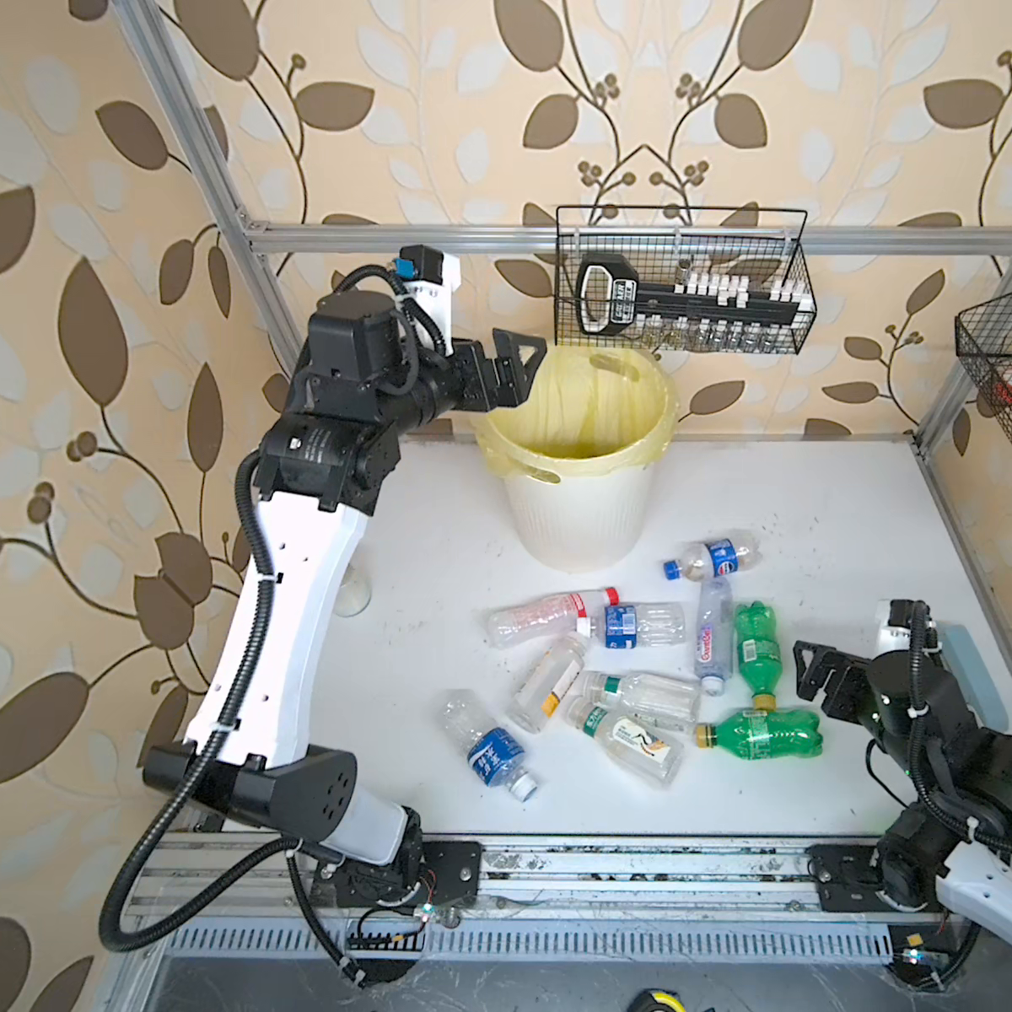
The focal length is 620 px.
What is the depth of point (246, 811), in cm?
38.7
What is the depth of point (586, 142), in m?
0.842
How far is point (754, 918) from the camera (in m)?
0.728
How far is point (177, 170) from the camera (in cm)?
82.3
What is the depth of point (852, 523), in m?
1.095
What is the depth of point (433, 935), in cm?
71.9
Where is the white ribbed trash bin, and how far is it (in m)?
(597, 522), 0.924 m
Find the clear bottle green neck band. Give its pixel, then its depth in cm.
(664, 703), 87.7 cm
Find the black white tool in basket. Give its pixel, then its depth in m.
(613, 299), 0.853 m
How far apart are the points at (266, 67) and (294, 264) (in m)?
0.272
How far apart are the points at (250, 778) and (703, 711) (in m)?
0.628
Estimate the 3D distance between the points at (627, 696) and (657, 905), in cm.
25.2
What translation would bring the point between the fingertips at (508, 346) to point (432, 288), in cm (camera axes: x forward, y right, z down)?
-10.0, -5.4, -2.6
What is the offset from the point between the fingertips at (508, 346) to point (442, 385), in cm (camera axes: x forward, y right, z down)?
-10.2, -4.4, 6.0
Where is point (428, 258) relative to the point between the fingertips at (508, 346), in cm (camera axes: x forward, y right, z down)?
-11.7, -5.2, -4.6
